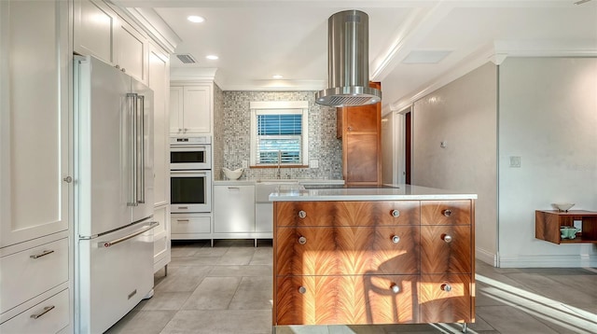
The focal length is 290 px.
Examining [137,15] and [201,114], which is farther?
[201,114]

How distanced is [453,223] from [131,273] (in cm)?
226

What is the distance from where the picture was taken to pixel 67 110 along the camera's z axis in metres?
1.70

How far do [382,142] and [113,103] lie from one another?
657cm

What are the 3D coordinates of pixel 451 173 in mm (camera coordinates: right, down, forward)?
(2224, 102, 4277)

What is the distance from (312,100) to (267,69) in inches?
38.7

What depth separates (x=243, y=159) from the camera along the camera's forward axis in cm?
479

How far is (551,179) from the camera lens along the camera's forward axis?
323cm

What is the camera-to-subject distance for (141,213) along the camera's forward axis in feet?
7.41

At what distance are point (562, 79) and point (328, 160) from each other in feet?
9.88

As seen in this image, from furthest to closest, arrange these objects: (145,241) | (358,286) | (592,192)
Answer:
1. (592,192)
2. (145,241)
3. (358,286)

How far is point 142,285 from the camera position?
90.0 inches

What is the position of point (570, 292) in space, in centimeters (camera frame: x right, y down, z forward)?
(240, 111, 258)

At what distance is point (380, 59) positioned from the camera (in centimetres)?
370

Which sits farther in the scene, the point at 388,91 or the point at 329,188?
the point at 388,91

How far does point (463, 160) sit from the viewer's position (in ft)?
13.0

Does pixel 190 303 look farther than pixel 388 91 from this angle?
No

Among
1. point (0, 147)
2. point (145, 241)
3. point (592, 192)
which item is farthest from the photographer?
point (592, 192)

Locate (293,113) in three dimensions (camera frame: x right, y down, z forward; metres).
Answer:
(-0.08, -0.88, 4.83)

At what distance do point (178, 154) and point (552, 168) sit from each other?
4.59 m

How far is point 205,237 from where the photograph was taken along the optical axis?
4172 mm

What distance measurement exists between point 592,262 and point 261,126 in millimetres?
4528

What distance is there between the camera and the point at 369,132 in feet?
13.4
